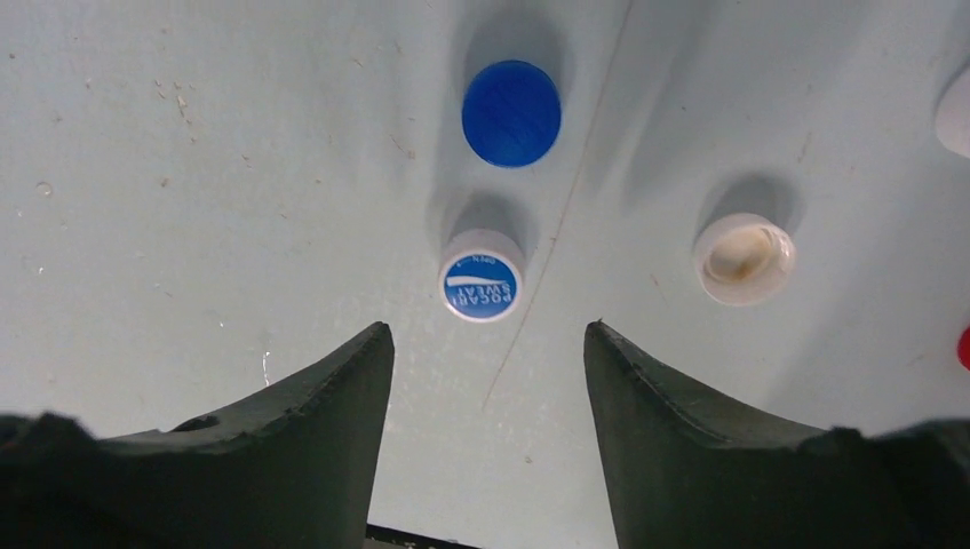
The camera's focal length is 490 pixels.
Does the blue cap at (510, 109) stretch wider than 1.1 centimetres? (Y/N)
Y
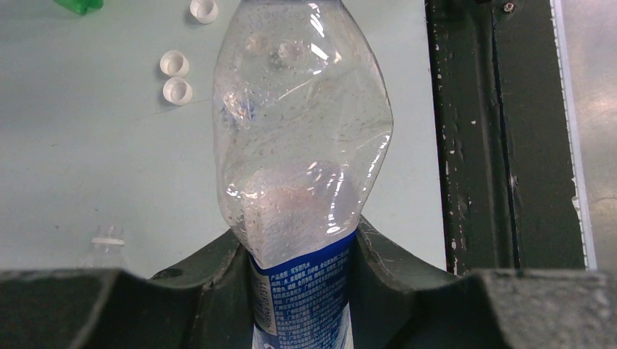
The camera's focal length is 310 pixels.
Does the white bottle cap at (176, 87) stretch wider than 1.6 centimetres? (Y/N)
Y
